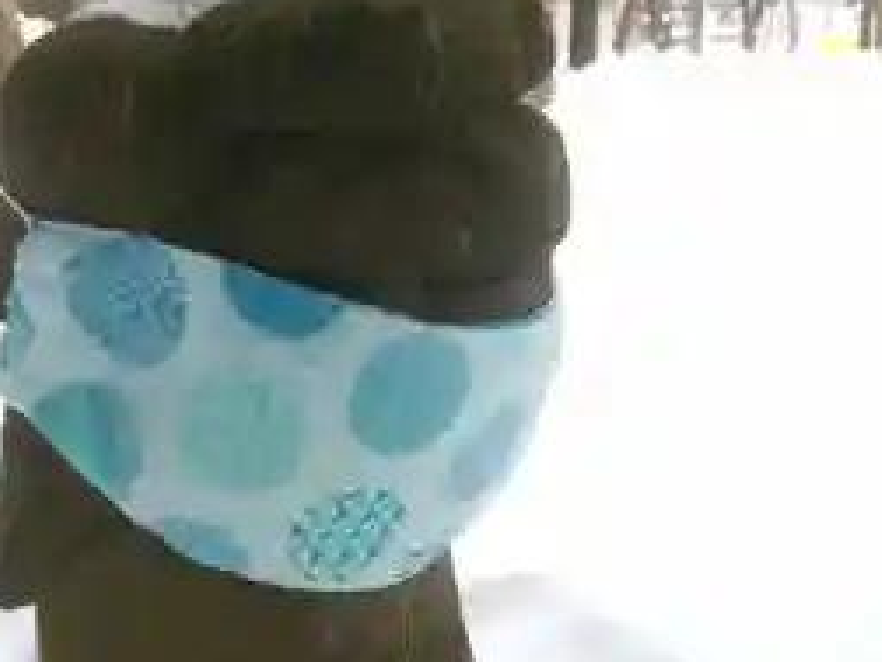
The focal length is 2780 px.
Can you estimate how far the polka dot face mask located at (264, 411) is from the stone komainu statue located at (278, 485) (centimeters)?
roughly 4.9 centimeters
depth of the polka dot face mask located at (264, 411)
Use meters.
roughly 1.646 meters
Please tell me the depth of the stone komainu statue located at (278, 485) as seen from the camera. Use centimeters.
roughly 166.7 centimeters
